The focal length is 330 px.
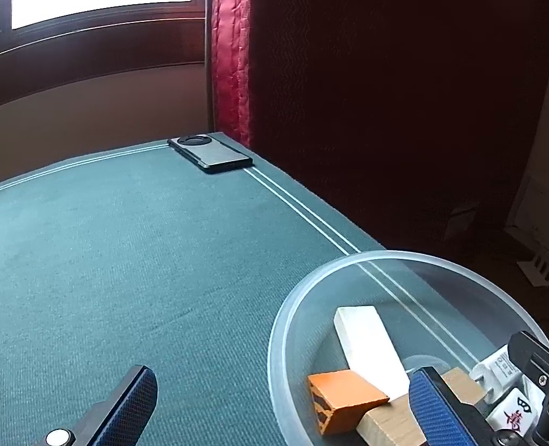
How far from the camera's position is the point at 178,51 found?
0.642m

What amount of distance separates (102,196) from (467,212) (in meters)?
1.246

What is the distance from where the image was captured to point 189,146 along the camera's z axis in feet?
1.671

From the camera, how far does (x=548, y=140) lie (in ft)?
4.333

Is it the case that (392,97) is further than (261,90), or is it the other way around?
(392,97)

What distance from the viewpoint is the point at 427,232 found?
1.012 meters

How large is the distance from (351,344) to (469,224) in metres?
1.281

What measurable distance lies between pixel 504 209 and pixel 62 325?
1947 millimetres

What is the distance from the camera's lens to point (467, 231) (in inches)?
48.82

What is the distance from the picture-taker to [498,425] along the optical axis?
0.463ft

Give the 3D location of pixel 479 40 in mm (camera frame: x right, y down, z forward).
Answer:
(604, -586, 745)

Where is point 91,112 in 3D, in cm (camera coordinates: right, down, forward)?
(-38.4, -24.9, 59.5)

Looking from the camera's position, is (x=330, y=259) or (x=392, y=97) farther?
(x=392, y=97)

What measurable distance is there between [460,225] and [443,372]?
1150 millimetres

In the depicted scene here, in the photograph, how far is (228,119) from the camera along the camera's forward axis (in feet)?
1.992

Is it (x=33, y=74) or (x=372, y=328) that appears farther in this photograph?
(x=33, y=74)

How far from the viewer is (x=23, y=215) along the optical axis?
32.6 cm

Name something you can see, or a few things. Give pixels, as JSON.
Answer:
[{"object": "clear plastic bowl", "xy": [280, 394]}]
